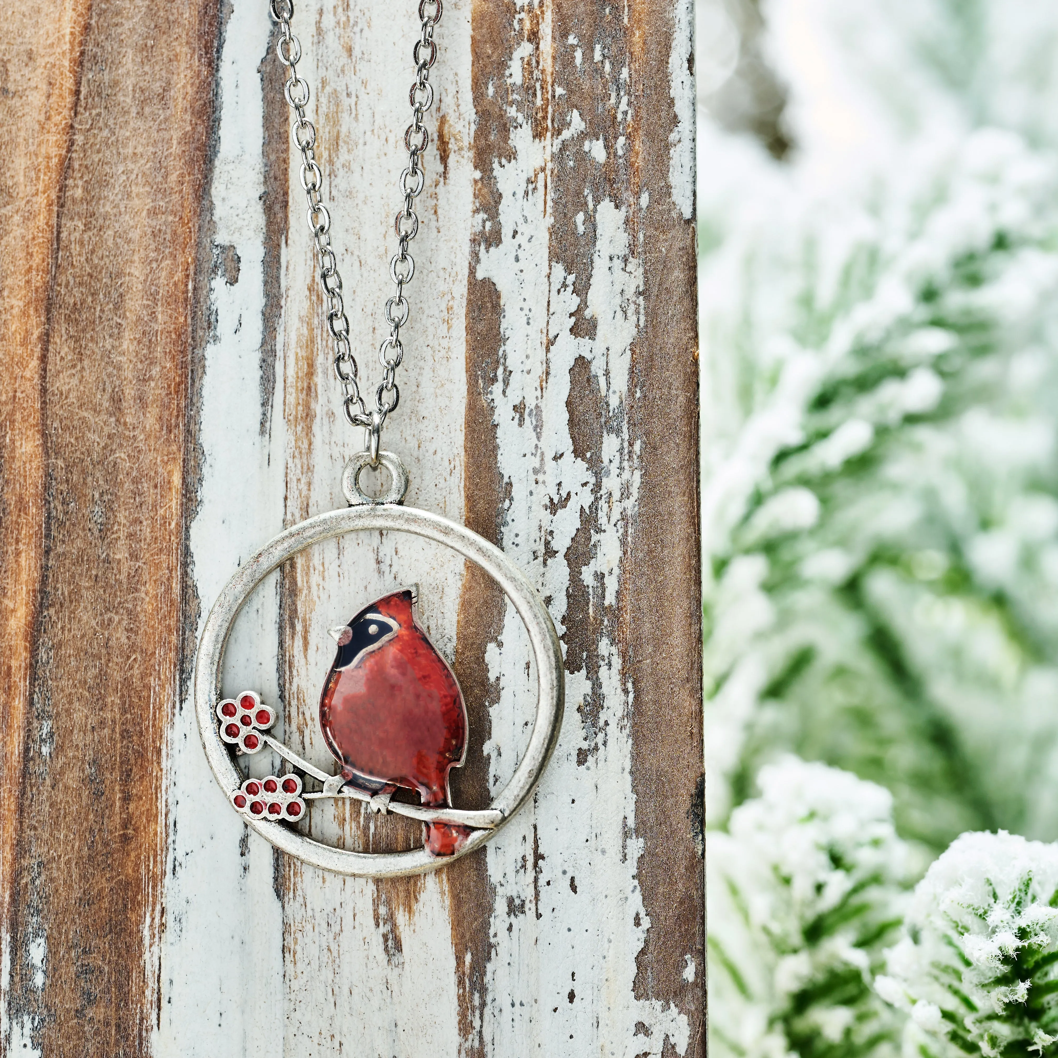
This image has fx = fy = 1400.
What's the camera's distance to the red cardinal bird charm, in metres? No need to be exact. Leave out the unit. 0.11
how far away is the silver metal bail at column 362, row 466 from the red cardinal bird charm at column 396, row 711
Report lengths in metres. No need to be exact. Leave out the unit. 0.02
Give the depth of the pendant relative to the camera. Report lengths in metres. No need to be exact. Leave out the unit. 0.11
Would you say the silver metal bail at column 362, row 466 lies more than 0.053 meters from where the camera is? yes
